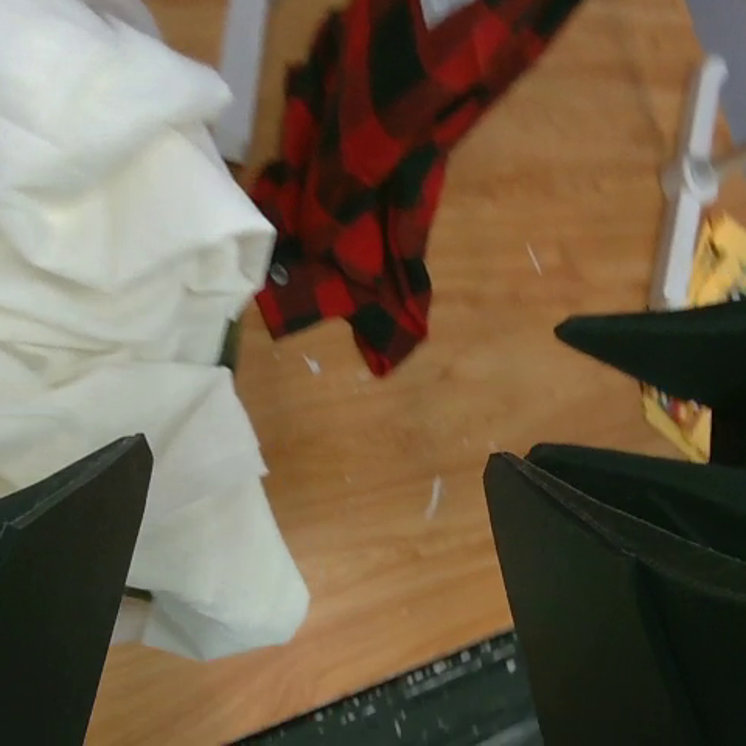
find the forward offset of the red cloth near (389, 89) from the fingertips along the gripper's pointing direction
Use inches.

8.6 inches

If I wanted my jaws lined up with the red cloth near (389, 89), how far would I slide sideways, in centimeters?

Right 3.1 centimeters

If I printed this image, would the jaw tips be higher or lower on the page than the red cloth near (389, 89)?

Lower

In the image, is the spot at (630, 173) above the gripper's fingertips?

Yes

